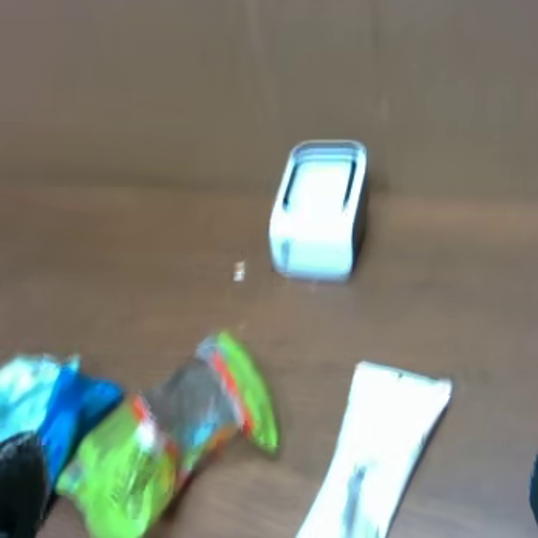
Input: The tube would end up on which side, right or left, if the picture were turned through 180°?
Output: left
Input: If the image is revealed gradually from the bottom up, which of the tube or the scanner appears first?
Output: the tube
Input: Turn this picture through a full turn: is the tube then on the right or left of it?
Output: right
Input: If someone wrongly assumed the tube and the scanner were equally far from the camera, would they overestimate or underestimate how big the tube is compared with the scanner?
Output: overestimate
